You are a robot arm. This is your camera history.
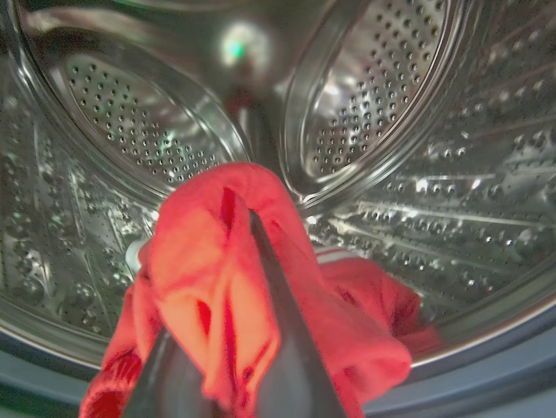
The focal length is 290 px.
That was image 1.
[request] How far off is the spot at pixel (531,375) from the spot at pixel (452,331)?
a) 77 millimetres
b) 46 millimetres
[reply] b) 46 millimetres
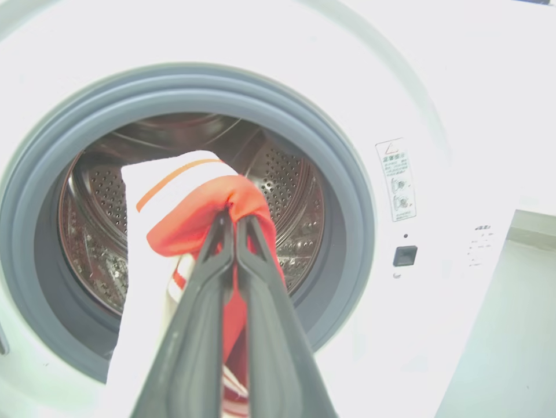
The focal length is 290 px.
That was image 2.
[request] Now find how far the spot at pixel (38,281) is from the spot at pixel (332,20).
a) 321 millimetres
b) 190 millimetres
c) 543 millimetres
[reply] a) 321 millimetres
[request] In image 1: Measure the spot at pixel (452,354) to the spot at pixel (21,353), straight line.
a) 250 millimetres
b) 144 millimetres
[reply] a) 250 millimetres
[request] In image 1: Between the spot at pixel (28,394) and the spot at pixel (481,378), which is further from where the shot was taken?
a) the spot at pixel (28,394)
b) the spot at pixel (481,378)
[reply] b) the spot at pixel (481,378)
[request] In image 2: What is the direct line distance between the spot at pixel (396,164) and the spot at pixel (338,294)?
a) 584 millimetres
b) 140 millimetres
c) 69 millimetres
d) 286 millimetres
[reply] b) 140 millimetres
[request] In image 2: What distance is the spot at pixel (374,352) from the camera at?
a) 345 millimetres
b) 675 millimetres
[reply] a) 345 millimetres
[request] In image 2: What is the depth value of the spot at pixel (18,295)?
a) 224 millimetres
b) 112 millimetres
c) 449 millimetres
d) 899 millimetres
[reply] a) 224 millimetres
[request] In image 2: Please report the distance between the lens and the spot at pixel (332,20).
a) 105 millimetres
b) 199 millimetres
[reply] b) 199 millimetres
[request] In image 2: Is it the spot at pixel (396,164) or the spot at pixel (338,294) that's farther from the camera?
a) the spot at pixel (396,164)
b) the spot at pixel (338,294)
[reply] b) the spot at pixel (338,294)
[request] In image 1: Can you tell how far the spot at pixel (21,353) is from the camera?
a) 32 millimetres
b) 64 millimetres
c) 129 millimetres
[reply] c) 129 millimetres
